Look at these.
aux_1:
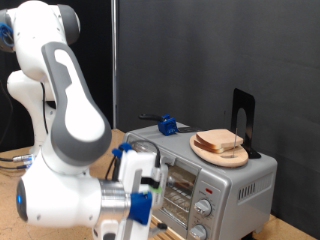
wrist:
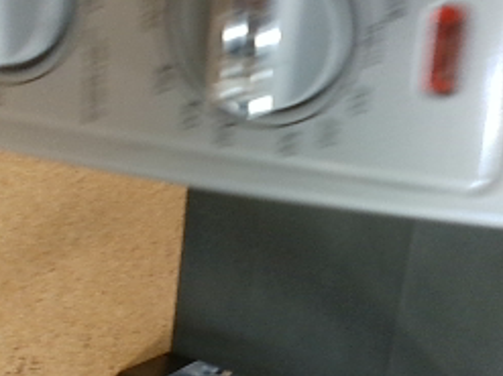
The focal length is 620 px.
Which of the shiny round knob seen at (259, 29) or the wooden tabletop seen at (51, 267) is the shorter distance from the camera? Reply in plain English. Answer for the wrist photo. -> Of the shiny round knob seen at (259, 29) and the wooden tabletop seen at (51, 267), the lower depth value goes to the shiny round knob.
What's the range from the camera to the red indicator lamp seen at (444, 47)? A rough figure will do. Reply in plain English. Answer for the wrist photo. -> The z-distance from the camera to the red indicator lamp seen at (444, 47) is 13 cm.
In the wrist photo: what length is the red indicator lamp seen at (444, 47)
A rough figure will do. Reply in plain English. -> The estimated length of the red indicator lamp seen at (444, 47) is 2 cm.
